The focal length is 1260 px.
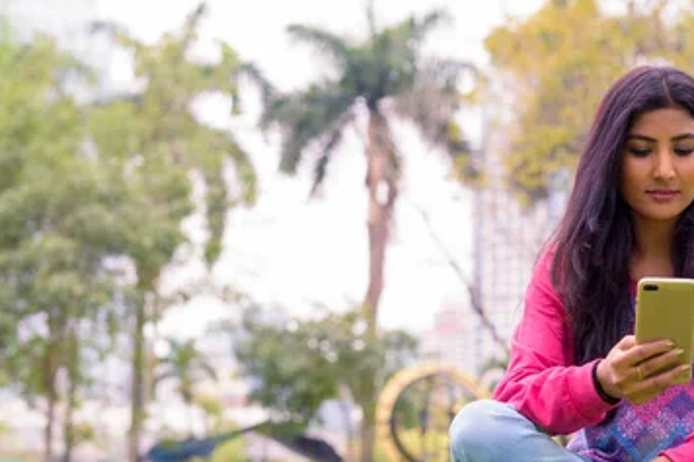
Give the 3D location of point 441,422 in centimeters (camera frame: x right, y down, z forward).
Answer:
(173, 350, 2298)

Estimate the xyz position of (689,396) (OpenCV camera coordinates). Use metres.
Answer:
(0.91, 0.44, 3.31)

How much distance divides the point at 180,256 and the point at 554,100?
340 inches

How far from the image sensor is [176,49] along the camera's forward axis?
24720 millimetres

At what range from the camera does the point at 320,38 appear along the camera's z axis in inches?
1108

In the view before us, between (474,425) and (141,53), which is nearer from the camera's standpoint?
(474,425)

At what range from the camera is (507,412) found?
10.0 ft

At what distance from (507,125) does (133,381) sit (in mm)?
8881

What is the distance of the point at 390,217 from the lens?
90.5 ft

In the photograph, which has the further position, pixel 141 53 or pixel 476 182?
pixel 141 53

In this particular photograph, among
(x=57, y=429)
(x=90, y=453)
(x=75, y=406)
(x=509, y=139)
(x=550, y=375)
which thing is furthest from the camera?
(x=90, y=453)

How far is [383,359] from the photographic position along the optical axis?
79.9 feet

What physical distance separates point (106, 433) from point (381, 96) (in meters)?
9.56

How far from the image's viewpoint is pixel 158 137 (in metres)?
24.5

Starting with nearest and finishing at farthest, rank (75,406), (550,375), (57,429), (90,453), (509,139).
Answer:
1. (550,375)
2. (509,139)
3. (75,406)
4. (57,429)
5. (90,453)

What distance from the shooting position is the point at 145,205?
20.6 m

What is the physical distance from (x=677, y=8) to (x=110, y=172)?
30.7ft

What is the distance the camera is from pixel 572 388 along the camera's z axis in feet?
9.75

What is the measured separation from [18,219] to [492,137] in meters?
7.54

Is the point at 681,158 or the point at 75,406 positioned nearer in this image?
the point at 681,158

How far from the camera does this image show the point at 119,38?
25.0m

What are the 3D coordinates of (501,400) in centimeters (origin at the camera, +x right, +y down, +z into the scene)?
(40, 44, 323)

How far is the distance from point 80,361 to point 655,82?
19.3 m
